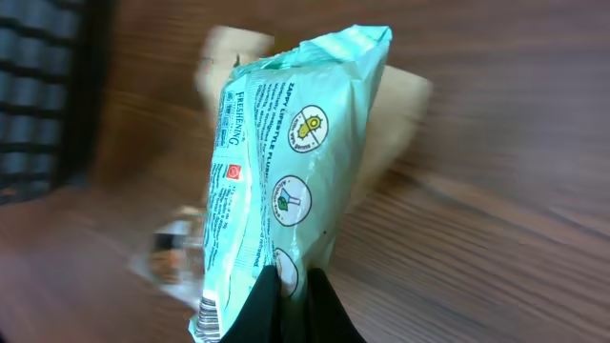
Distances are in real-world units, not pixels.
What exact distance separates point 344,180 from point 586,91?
5.84 inches

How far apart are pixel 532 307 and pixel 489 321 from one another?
2.3cm

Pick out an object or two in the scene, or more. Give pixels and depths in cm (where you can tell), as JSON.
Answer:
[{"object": "barcode", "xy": [207, 310]}, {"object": "mint-green packet", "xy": [285, 163], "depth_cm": 8.9}]

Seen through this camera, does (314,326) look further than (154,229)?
No

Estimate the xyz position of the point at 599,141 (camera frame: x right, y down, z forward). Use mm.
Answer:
(145, -14, 149)

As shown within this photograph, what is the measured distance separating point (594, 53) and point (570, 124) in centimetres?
3.5

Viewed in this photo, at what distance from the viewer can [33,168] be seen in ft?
1.033

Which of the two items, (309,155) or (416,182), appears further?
(416,182)

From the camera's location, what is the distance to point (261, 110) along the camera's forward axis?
0.324 ft

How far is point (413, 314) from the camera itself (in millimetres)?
190

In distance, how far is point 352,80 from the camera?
0.086 meters

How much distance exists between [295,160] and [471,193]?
0.436 feet

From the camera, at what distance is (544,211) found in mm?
159

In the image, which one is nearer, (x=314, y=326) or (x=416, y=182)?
(x=314, y=326)

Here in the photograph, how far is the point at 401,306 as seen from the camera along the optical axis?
0.633 ft

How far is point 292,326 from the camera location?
0.080 metres

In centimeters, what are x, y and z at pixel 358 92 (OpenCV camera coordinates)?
(1.6, -2.2, 8.7)

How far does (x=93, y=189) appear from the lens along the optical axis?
0.370m
